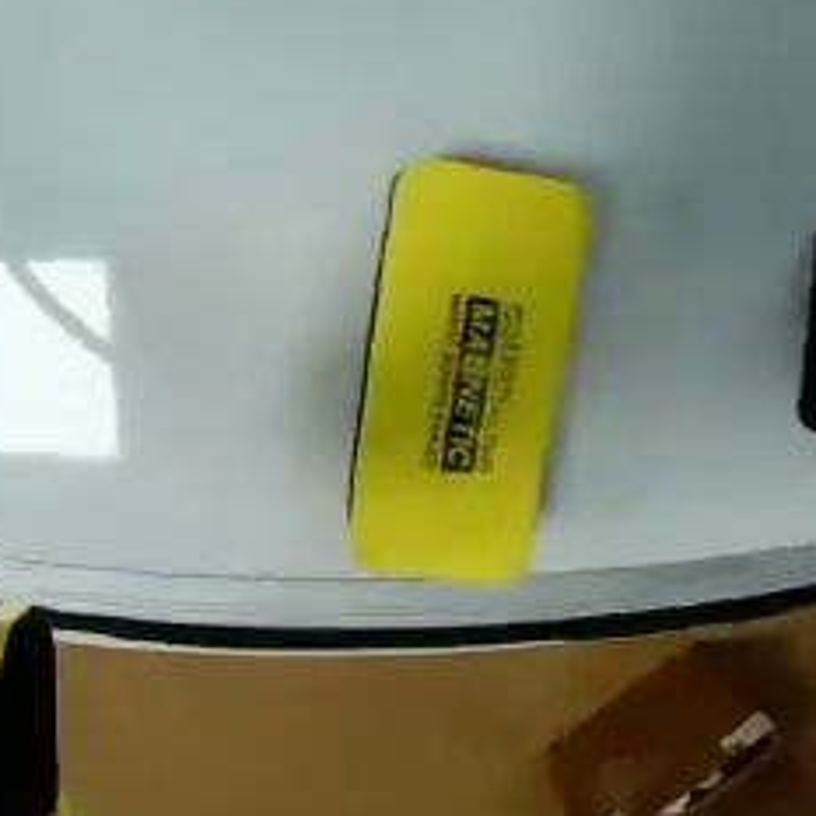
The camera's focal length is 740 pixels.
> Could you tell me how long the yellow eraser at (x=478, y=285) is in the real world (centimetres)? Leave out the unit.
10.8
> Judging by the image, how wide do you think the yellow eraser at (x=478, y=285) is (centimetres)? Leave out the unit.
4.8
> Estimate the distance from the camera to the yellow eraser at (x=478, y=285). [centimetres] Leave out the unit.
18.2
